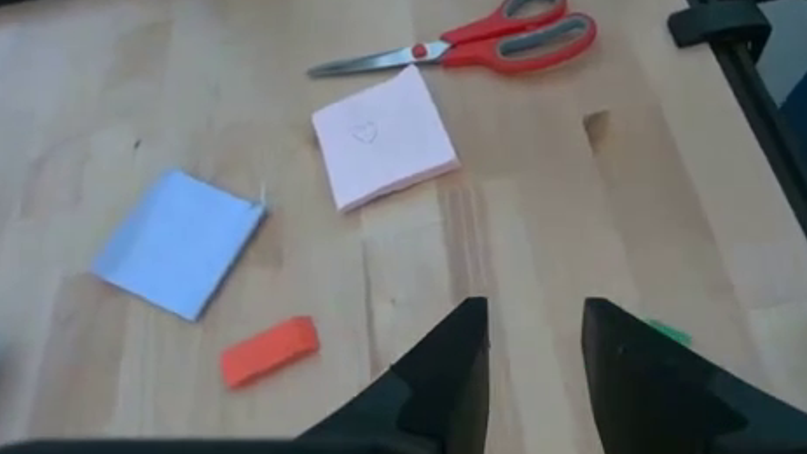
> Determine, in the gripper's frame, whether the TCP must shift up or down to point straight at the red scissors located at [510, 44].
Shift up.
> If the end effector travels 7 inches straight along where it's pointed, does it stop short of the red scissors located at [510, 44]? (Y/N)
Y
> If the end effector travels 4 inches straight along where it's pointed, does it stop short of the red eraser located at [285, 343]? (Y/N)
Y
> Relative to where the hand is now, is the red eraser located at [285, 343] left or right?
Going by the photo, left.
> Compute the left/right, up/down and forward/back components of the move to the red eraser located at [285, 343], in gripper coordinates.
Shift 4.5 inches left, 4.0 inches down and 6.2 inches forward.
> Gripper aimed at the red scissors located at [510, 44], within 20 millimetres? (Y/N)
N
